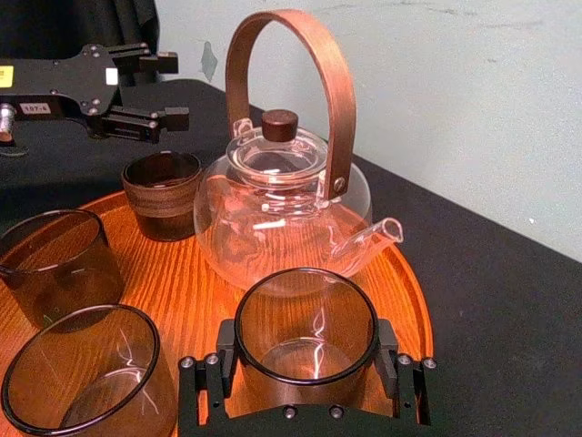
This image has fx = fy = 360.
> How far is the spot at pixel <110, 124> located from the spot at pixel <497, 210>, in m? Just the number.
0.367
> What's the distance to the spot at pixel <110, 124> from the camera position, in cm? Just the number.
27.3
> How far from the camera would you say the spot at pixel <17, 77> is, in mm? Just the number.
268
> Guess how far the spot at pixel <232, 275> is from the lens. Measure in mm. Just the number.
263
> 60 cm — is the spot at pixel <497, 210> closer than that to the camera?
yes
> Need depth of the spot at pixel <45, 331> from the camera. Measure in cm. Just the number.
17.4
